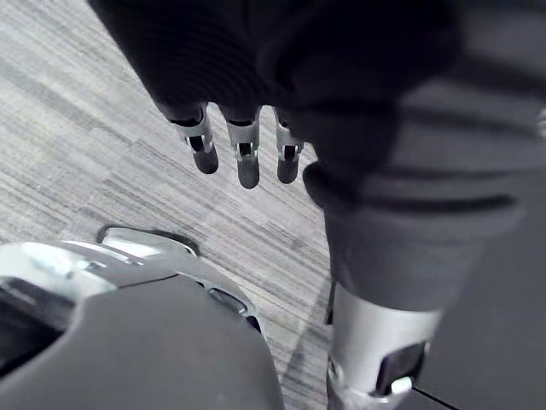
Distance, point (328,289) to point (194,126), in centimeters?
~62.1 centimeters

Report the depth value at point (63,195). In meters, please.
0.493 meters from the camera.

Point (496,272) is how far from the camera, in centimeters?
I'd say 35.6 centimeters.

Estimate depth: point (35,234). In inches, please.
18.7 inches from the camera.

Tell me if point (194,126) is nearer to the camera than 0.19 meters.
Yes

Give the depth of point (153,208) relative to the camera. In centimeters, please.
I'd say 54.0 centimeters.

